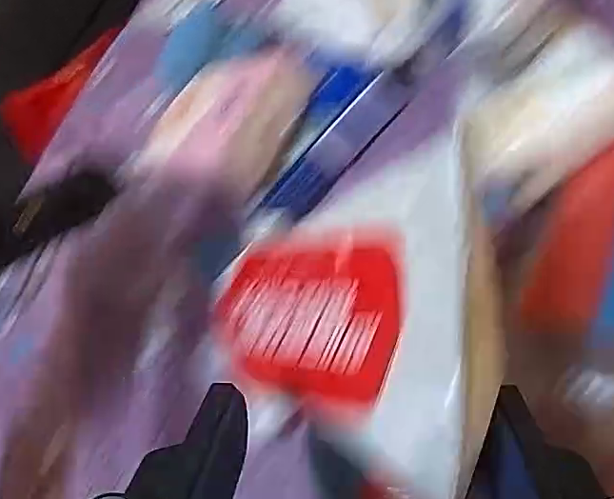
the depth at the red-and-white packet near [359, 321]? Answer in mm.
119 mm

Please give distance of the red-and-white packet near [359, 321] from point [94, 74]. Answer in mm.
502 mm

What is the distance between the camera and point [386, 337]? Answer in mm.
112 mm

